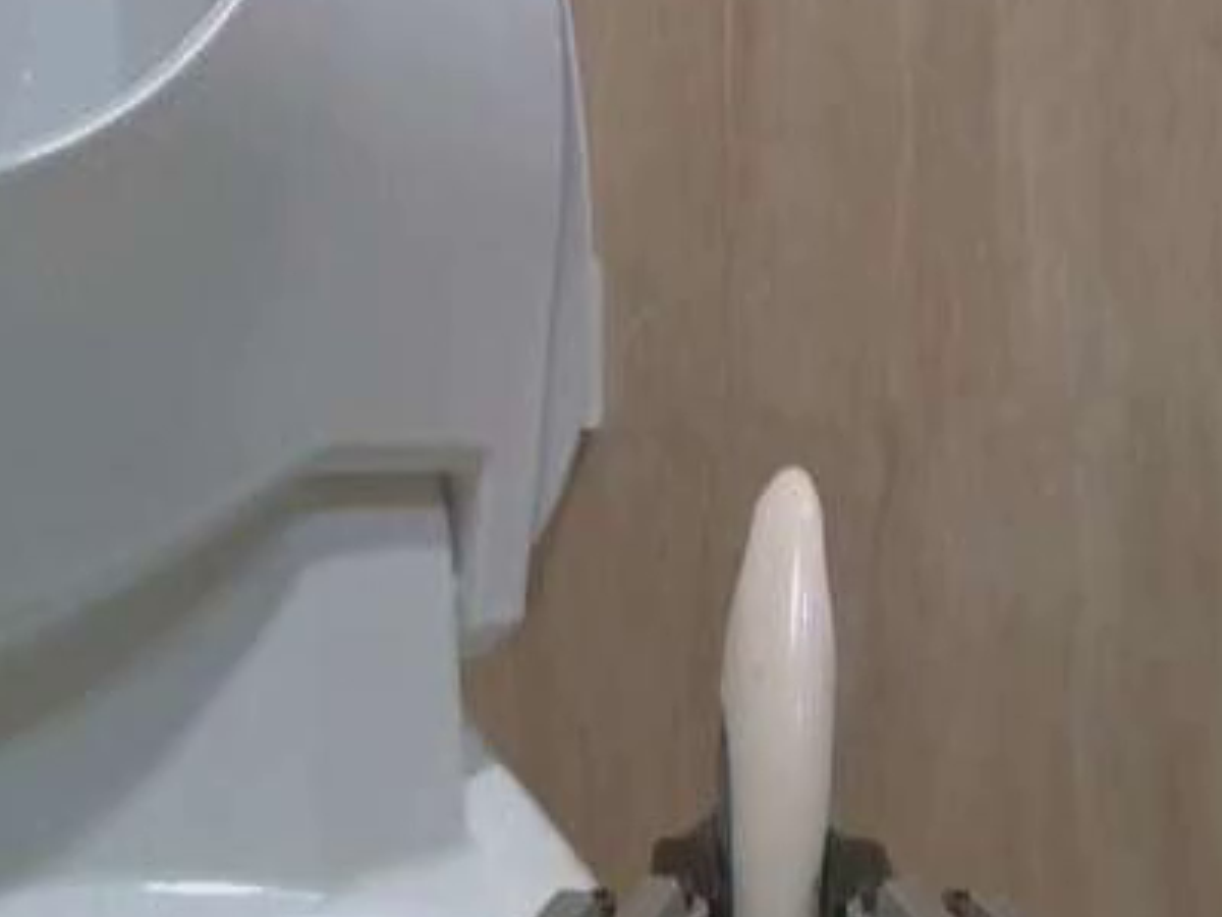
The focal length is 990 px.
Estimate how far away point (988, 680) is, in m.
0.448
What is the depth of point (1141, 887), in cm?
41.3
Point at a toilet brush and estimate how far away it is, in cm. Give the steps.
Position in the image: (774, 695)
Edges: (722, 724), (835, 724)
Apparent size = 835 - 722 = 113 px
Actual size ≈ 2.1 cm
Distance = focal length * actual size / apparent size = 990 * 2.1 / 113 = 18.4 cm
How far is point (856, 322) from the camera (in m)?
0.483
